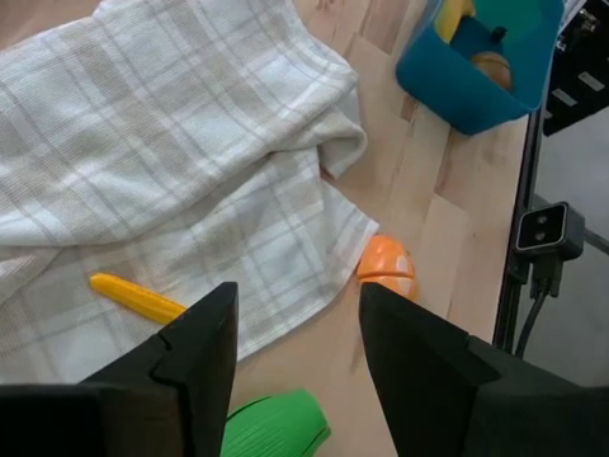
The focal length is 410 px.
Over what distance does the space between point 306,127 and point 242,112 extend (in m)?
0.051

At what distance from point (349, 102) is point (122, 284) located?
229 millimetres

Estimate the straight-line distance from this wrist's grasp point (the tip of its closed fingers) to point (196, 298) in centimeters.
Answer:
17.9

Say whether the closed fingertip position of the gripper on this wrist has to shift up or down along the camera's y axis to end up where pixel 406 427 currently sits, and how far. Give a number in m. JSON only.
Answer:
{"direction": "down", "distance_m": 0.019}

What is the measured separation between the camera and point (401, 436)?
0.084 m

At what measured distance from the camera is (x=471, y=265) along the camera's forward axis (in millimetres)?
391

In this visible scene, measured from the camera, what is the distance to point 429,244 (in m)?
0.377

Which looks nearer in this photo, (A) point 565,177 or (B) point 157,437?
(B) point 157,437

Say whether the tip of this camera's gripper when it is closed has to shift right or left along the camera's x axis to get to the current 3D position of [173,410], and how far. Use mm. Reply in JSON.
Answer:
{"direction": "left", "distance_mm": 17}

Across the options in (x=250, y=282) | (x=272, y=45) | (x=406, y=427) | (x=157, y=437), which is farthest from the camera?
(x=272, y=45)

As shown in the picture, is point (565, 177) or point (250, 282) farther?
point (565, 177)

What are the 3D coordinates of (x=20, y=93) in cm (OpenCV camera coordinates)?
(-17.2, -8.2, 23.3)

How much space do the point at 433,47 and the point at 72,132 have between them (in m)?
0.304

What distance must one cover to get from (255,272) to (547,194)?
6.383 feet

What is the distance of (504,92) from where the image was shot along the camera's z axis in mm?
375

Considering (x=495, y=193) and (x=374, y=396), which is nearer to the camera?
(x=374, y=396)

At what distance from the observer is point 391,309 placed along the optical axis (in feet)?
0.294

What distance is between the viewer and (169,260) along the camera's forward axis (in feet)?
0.876

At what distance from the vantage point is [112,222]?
0.244 meters

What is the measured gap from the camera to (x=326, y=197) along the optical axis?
13.31 inches

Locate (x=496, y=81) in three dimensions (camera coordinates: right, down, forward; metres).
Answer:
(0.183, -0.140, 0.409)

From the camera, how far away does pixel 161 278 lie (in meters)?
0.263

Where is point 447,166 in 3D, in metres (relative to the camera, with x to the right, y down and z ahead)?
(0.139, -0.060, 0.417)

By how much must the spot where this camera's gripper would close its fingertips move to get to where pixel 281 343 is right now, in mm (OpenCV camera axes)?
(-18, 62, 183)

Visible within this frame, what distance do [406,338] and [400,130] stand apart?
352mm

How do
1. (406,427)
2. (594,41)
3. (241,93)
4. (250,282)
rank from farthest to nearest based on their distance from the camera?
(594,41)
(241,93)
(250,282)
(406,427)

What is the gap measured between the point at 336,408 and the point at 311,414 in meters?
0.057
